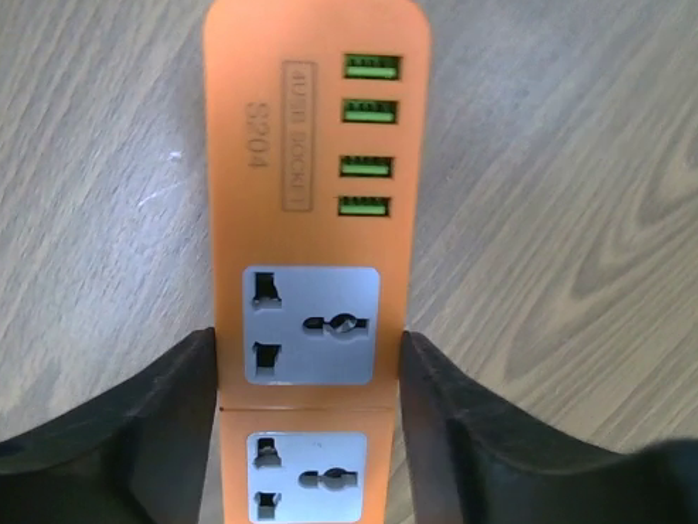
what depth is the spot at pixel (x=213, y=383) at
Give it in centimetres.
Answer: 12.8cm
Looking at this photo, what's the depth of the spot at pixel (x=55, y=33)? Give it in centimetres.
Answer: 13.9cm
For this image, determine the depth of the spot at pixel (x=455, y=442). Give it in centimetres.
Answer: 7.8cm
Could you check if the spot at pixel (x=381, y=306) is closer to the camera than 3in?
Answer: nope
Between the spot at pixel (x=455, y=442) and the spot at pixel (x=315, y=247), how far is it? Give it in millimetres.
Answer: 59mm
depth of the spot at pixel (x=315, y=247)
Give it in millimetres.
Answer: 124mm
